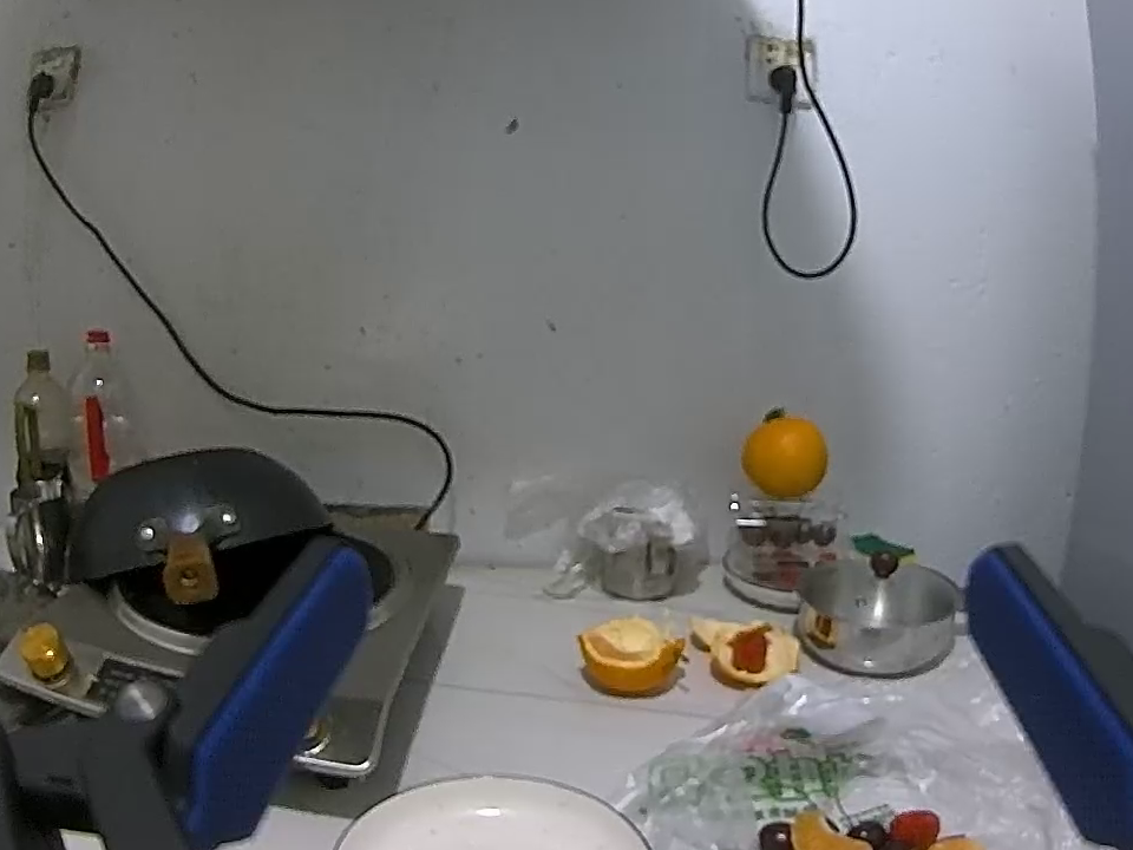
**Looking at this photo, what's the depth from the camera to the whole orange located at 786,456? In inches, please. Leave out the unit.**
29.6

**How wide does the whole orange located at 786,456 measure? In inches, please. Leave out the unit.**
3.7

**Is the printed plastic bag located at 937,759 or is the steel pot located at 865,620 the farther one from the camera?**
steel pot

